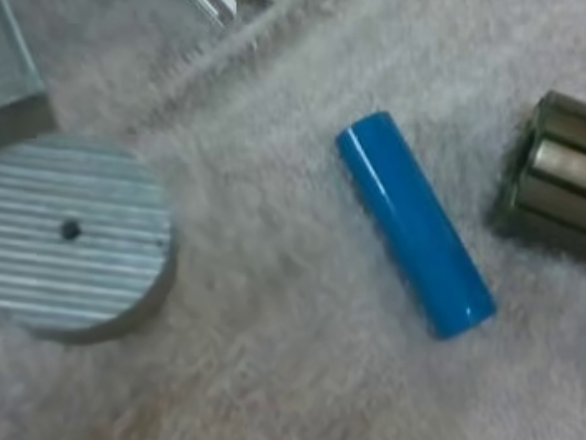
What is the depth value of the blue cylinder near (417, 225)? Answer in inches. 10.8 in.
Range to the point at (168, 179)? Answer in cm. 28.9 cm.
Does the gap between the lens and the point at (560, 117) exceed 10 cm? Yep.
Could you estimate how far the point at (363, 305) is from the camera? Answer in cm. 28.3 cm.
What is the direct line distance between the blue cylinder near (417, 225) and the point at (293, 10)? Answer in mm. 77 mm.
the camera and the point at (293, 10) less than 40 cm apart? Yep.
